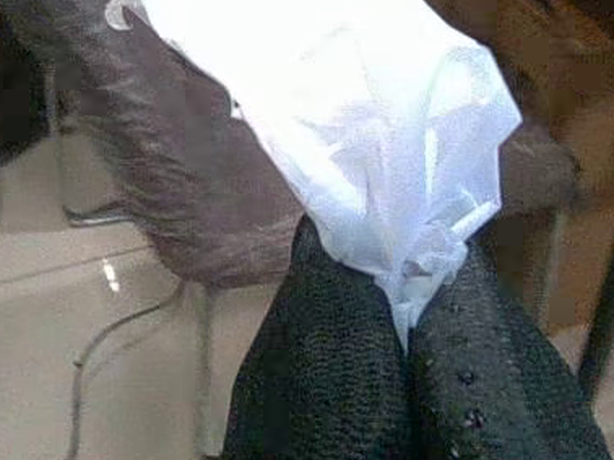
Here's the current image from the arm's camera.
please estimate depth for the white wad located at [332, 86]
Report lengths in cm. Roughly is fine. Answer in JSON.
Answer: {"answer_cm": 8}
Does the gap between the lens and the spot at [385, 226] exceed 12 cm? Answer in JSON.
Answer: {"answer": false}
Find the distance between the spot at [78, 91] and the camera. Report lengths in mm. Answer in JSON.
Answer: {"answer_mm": 515}
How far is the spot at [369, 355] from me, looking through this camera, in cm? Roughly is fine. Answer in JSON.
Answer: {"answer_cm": 6}
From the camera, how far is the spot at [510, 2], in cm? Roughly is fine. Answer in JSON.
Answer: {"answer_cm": 80}
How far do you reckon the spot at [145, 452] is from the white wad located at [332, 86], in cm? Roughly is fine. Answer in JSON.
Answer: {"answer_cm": 95}
